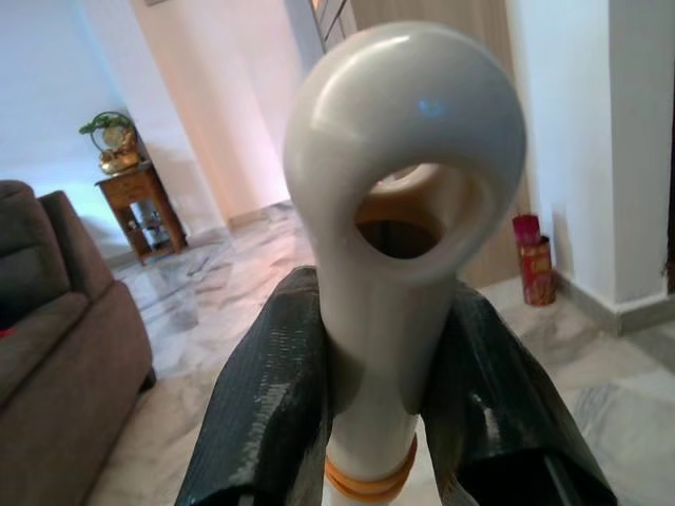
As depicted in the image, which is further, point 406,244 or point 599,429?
point 599,429

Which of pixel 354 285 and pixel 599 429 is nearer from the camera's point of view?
pixel 354 285

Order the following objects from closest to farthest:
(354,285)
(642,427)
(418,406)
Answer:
(354,285), (418,406), (642,427)

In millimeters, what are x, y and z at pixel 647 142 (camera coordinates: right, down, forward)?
(688, -246, 974)

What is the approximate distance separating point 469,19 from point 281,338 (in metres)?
1.405

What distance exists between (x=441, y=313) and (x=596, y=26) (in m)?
1.164

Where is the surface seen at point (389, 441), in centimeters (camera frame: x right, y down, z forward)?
(1.0, 4.0, 9.0)

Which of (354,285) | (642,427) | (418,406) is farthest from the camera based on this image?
(642,427)

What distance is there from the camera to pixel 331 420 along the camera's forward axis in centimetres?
7.9

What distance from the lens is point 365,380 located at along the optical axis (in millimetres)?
73

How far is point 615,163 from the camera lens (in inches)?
39.62

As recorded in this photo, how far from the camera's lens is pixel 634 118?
3.132ft

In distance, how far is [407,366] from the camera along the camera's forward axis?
70 mm

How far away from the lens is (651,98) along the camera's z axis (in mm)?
941

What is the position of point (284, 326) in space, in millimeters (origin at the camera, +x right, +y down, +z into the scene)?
(-9, 11, 66)

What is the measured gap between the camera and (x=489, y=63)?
6.2 cm

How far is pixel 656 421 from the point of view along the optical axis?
952mm

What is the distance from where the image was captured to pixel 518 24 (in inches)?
47.59

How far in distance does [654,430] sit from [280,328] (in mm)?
1171

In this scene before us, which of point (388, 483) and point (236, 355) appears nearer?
point (236, 355)

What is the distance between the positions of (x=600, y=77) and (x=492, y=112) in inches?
45.08
